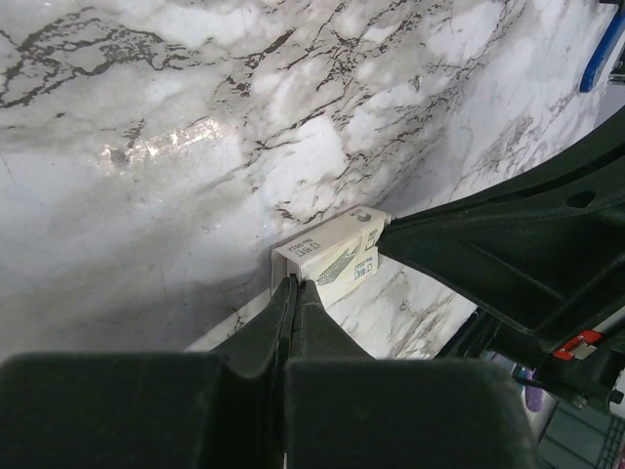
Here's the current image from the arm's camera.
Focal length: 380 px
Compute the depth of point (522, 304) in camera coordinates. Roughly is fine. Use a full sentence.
The range from the camera to point (522, 304) is 0.17 metres.
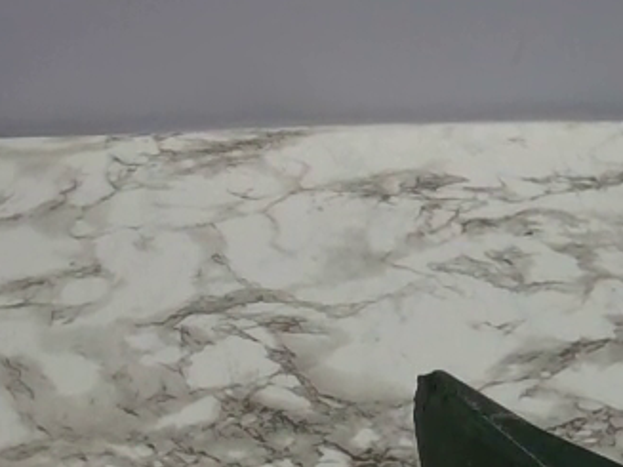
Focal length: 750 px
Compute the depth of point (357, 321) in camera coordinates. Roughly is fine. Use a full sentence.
The range from the camera to point (357, 321) is 0.49 metres.
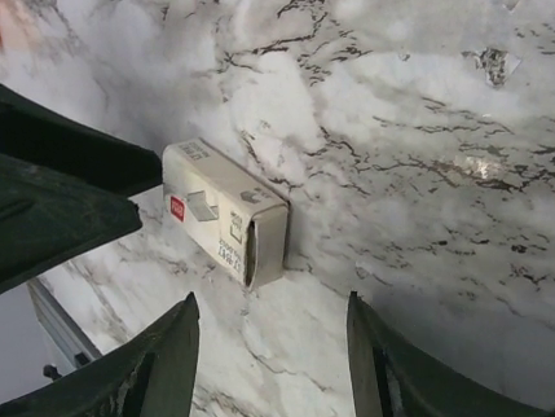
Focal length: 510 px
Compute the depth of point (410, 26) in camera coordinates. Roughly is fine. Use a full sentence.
The range from the camera to point (410, 26) is 0.11 metres.
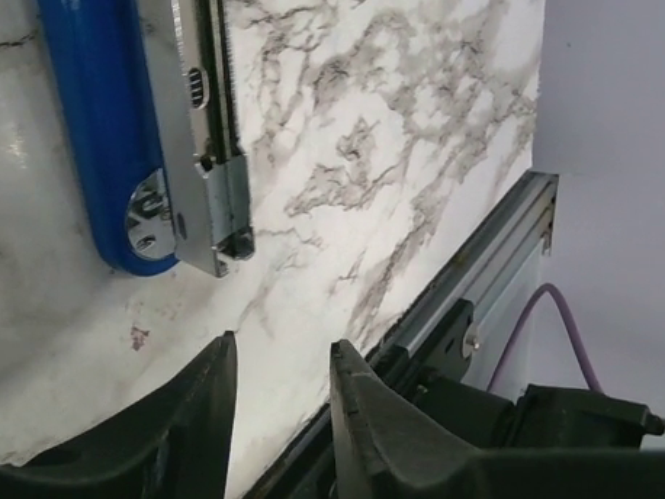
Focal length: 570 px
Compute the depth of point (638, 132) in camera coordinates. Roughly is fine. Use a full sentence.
The range from the camera to point (638, 132) is 0.51 metres.
